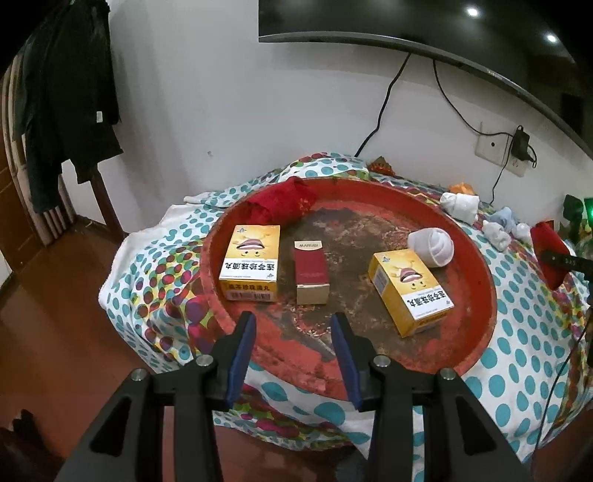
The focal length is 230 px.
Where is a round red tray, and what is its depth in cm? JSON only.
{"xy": [478, 260], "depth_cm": 20.9}
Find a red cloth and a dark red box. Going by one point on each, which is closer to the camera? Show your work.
Red cloth: pixel (282, 202), depth ≈ 26.0 cm
Dark red box: pixel (310, 271), depth ≈ 20.2 cm
Compare the depths: 20.2 < 26.0
Answer: dark red box
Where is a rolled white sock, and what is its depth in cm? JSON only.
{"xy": [432, 247], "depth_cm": 22.2}
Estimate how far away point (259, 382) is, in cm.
16.2
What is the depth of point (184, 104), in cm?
54.4
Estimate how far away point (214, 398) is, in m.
0.06
